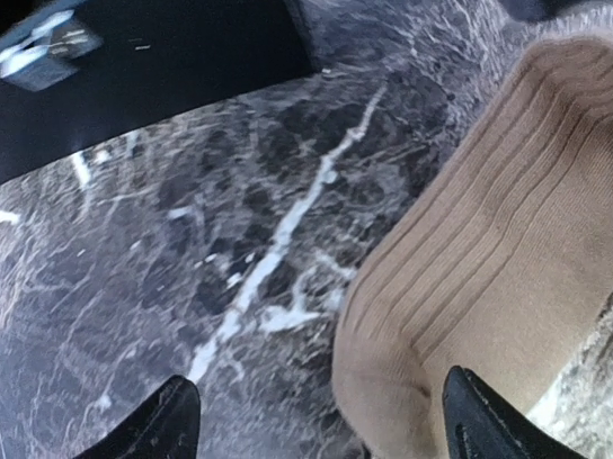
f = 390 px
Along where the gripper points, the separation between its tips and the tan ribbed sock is 3 centimetres.
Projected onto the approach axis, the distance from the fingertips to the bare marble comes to 6 centimetres.
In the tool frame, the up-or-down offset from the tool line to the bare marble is 1 centimetre up.
